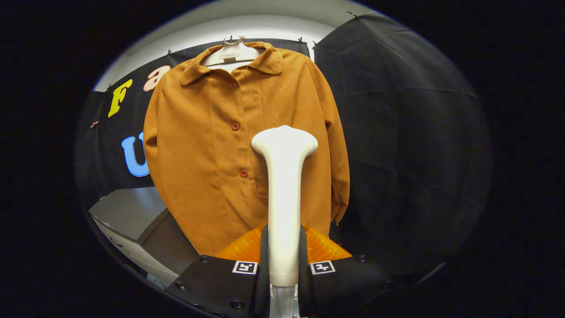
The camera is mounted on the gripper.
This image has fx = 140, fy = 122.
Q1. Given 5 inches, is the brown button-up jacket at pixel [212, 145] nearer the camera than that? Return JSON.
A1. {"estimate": false}

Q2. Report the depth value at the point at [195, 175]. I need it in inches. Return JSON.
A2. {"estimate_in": 9.5}

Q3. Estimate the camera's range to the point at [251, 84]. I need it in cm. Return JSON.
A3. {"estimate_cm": 25.0}

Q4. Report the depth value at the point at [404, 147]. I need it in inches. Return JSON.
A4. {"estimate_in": 16.1}

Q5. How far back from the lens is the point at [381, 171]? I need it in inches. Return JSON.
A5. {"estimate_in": 21.1}

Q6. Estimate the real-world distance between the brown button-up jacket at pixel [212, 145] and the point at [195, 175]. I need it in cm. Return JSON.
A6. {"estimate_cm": 7.4}

